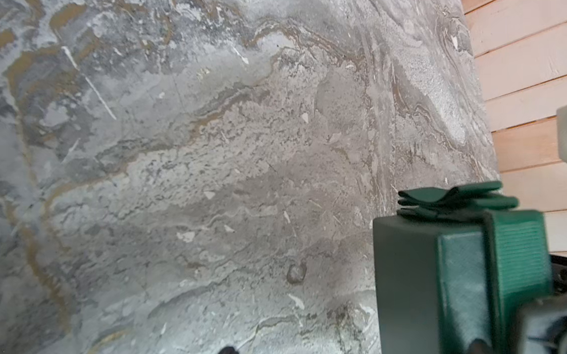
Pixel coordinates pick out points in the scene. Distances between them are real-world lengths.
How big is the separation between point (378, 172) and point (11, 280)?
0.198 meters

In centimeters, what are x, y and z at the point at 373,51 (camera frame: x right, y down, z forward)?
(7.4, -9.6, 26.4)

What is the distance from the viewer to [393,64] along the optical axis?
0.928 feet

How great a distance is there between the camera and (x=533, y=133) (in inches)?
17.78

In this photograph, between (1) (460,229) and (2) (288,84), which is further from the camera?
(2) (288,84)

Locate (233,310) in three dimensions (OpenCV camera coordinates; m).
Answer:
(-0.020, 0.055, 0.161)

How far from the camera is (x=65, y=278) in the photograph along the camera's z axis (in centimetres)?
12.7

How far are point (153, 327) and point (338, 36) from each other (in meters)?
0.194

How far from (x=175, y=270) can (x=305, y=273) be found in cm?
7.0

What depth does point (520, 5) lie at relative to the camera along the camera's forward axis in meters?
0.426

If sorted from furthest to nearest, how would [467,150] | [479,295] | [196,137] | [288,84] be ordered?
[467,150] → [288,84] → [196,137] → [479,295]

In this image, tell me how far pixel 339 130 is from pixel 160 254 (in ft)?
0.419

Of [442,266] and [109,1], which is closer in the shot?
[442,266]

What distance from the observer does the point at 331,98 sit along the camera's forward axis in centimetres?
22.3

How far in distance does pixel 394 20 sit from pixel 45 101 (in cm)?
26.6

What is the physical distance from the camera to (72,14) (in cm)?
13.7

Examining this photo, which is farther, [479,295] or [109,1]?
[109,1]

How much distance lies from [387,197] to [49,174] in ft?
0.643

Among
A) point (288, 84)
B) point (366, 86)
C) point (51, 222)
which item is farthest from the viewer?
point (366, 86)

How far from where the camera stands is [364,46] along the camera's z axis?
0.837 ft

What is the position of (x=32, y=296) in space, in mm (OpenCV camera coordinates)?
(-73, 33, 122)

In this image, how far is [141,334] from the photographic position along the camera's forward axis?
0.138 meters

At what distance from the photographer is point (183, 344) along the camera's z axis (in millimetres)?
146
